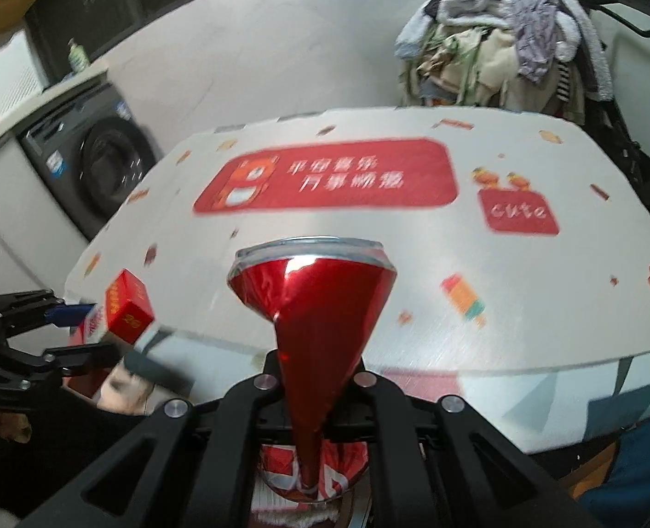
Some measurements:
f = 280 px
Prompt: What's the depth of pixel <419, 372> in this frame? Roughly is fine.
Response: 188 mm

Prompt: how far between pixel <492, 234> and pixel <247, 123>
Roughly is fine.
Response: 1215 mm

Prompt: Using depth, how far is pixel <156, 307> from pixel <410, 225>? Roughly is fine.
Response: 296 mm

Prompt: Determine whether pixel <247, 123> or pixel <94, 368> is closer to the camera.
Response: pixel <94, 368>

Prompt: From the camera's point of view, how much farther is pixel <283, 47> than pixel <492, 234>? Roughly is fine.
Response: 653 mm

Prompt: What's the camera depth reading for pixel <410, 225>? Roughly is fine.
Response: 282 mm

